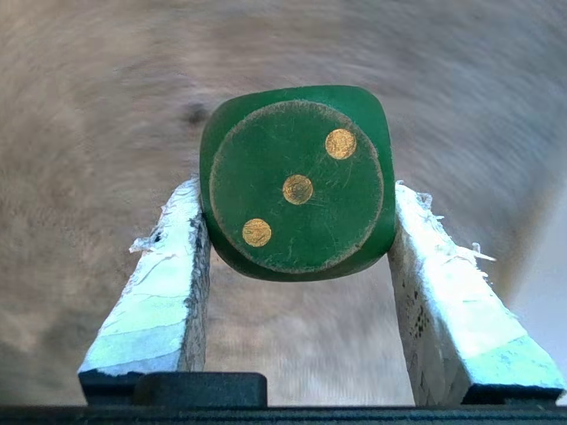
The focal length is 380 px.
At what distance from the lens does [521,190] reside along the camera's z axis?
0.242 m

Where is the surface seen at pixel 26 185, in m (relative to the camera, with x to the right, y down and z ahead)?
(-0.189, -0.020, 0.270)

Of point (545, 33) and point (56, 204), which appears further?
point (56, 204)

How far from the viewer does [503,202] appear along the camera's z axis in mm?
246

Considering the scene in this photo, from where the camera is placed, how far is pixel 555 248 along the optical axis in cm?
25.4

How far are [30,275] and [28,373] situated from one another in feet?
0.397

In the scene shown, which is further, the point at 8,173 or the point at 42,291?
the point at 42,291

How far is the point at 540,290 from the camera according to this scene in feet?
0.880

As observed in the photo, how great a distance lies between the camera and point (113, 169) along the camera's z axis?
259 mm

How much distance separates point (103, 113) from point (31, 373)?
27.5 cm

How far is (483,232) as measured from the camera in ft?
0.837

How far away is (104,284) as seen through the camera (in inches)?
11.81

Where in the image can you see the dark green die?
[297, 182]

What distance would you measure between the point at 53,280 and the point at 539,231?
14.18 inches

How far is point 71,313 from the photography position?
1.036 feet

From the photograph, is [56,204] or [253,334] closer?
[56,204]

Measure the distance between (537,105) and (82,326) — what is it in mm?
369

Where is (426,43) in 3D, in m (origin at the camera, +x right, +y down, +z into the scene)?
(0.078, -0.093, 0.213)
